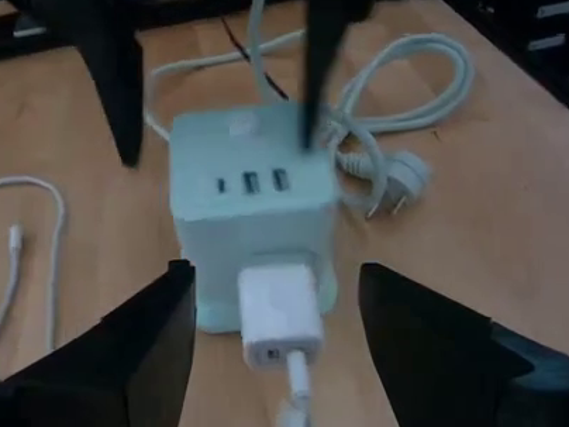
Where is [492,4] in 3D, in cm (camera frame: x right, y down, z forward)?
(24.8, -25.1, 57.0)

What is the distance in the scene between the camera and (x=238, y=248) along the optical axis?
186mm

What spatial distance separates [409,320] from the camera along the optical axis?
0.083m

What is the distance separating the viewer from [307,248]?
19.0 cm

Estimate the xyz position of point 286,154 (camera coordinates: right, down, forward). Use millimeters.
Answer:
(0, -25, 193)

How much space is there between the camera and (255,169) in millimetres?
188

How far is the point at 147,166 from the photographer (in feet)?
1.083

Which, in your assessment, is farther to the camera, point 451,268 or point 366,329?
point 451,268

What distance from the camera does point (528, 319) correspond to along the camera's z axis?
237 mm

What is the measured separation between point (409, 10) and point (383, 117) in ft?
0.629

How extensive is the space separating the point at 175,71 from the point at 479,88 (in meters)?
0.260

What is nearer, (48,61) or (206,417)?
(206,417)

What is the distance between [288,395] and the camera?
21.6 cm

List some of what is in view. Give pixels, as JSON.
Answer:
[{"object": "white adapter", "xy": [275, 314]}]

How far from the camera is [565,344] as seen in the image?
0.228 metres

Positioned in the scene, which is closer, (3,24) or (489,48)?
(489,48)

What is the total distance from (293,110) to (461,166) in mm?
150

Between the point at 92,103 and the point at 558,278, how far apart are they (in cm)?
36.8
